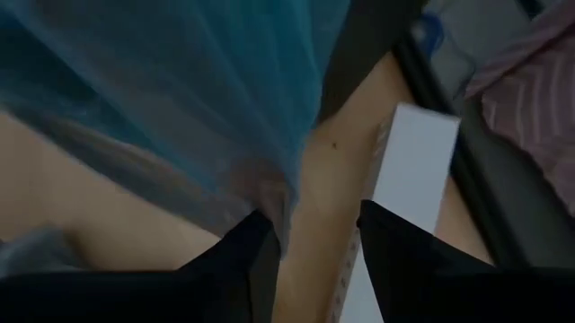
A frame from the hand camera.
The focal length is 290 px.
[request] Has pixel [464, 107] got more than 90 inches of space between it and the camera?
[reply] Nope.
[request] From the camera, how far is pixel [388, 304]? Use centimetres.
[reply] That's 8.0 centimetres.
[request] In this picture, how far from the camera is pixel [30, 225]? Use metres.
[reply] It's about 0.277 metres away.
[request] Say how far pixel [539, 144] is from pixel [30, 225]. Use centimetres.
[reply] roughly 116.6 centimetres
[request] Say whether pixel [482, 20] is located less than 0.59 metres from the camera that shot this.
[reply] Nope.
